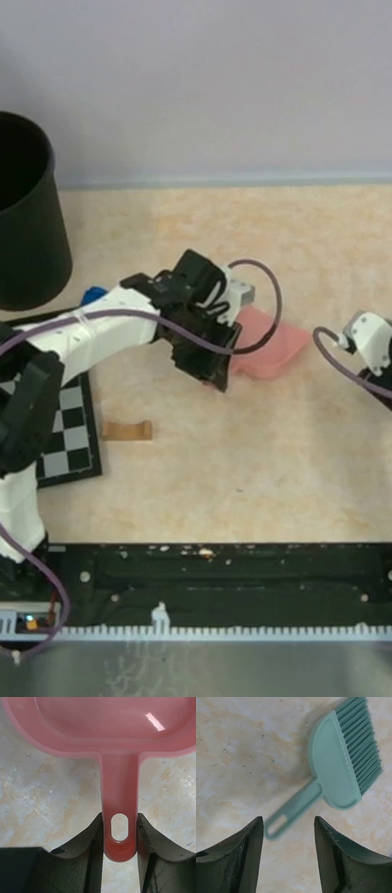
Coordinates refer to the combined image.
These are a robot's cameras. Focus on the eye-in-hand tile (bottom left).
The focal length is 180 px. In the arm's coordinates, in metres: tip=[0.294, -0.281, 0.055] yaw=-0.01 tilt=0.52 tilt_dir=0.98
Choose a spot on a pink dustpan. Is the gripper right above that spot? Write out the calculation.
Pink dustpan: at (116, 721)
Where the gripper would land: (121, 817)
Gap right in the picture ≈ 0.003 m
Gap up in the picture ≈ 0.074 m
Picture right, in the arm's axes = (cos(yaw), sin(yaw)) = (cos(-0.01), sin(-0.01)) = (1.000, -0.010)
Picture up, in the arm's axes = (-sin(yaw), cos(yaw)) = (0.010, 1.000)
Move = gap right · picture right + gap up · picture up = 0.003 · (1.000, -0.010) + 0.074 · (0.010, 1.000) = (0.004, 0.074) m
New position = tip + move = (0.294, -0.281) + (0.004, 0.074) = (0.298, -0.207) m
Length of the move = √(0.004² + 0.074²) = 0.074 m
Lined up (within 0.02 m)? 0.074 ≥ 0.02, so no
